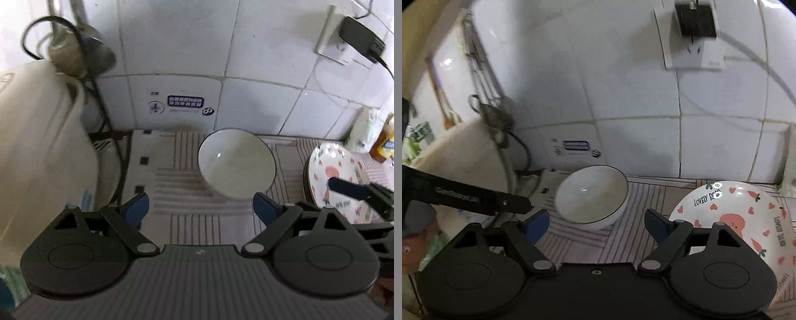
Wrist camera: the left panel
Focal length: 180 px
Query: please estimate depth for the striped cloth seen at 197,221
Report lengths in cm. Answer in JSON.
Result: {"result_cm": 27.5}
Query: Distance from the striped cloth seen at 197,221 to the surface at 151,186 (cm)? Answer in JSON.
Result: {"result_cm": 9.4}
Query: I want to know how far the surface at 74,286 is from the camera. Report lengths in cm. Answer in JSON.
Result: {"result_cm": 3.5}
Query: Camera distance of the surface at 151,186 (cm)? Answer in JSON.
Result: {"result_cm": 29.3}
Query: From this vantage point, how far off is the surface at 111,123 (cm)? Answer in JSON.
Result: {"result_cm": 29.0}
